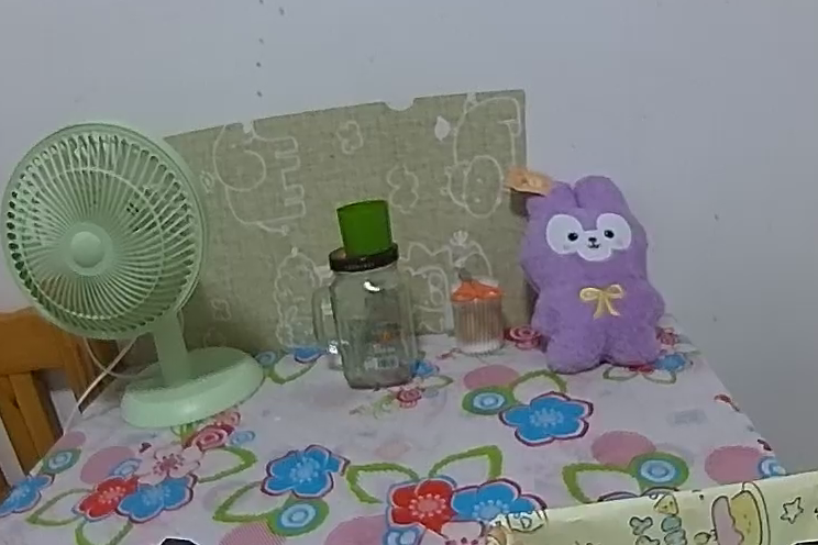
To crop away whatever lies beyond the green fan, on the side opposite the purple plush bunny, which edge of the image would you trim, right or left? -> Left
Someone told to hand over the left one of the green fan and the purple plush bunny, as seen in this photo, gives the green fan. Was that wrong? -> No
